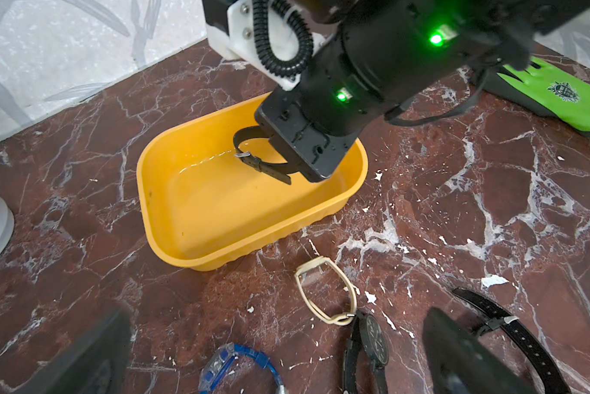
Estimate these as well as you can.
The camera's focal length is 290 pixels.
Compared with the jaws, is the chunky black watch at x=366, y=338 on the left or the right?
1. right 2. left
1
Operator here: in the gripper camera, should I jog up or down to aim at the chunky black watch at x=366, y=338?
1. up 2. down
2
What forward advance puts the fingertips level with the chunky black watch at x=366, y=338?
1. 0.05 meters 2. 0.10 meters
2
